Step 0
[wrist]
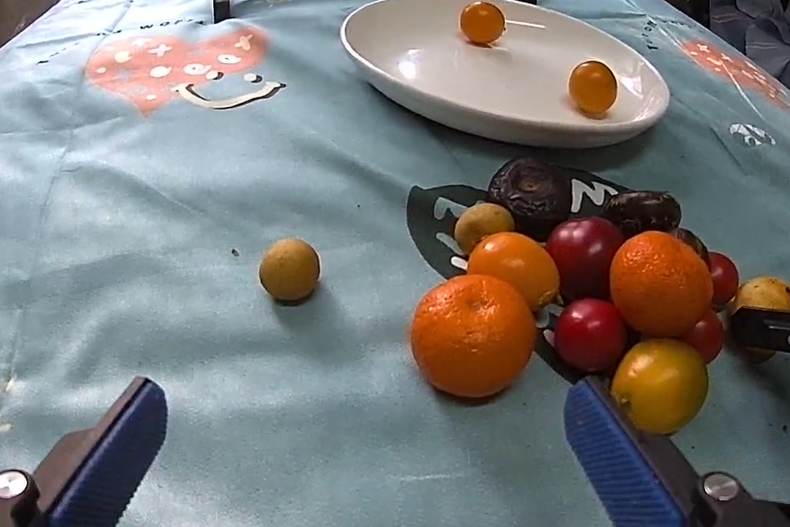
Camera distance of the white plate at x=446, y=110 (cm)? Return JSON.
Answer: {"value_cm": 27.6}
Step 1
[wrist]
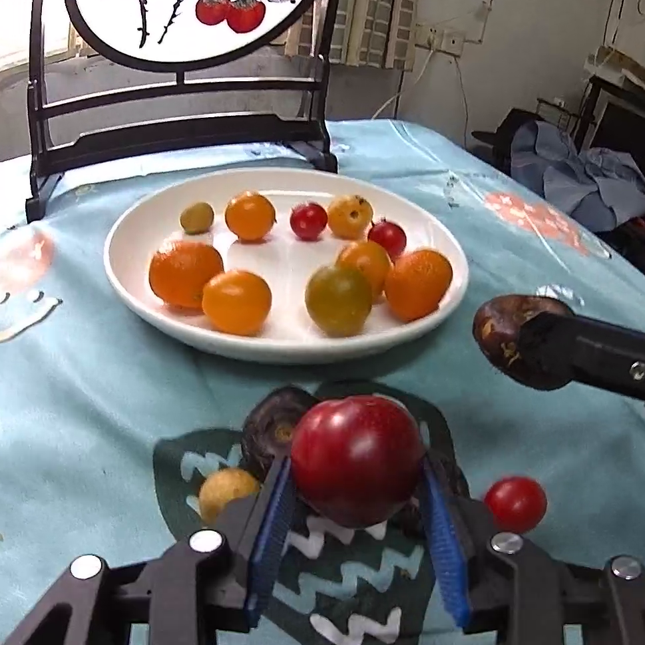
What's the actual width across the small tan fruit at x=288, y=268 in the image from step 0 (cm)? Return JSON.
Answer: {"value_cm": 2.6}
